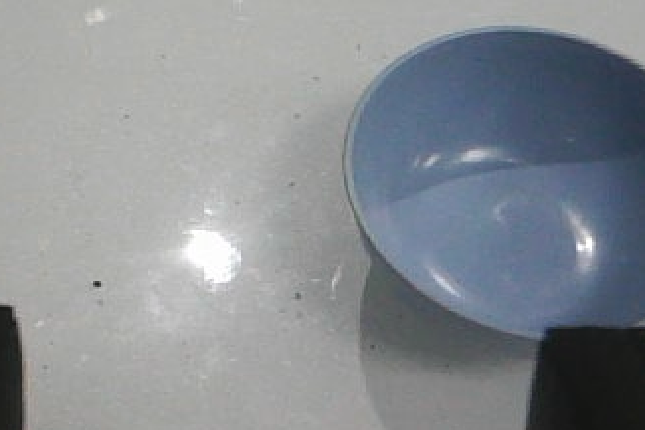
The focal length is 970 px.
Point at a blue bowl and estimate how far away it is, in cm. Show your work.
Position in the image: (535, 181)
Endpoints: (537, 30), (537, 335)
Span in the image = 335 − 30 = 305 px
Real span ≈ 11.8 cm
Depth = focal length × real span ÷ span in the image = 970 × 11.8 ÷ 305 = 37.5 cm
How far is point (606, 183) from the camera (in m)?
0.388
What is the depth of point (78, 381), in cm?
35.3
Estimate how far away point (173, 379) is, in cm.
35.4
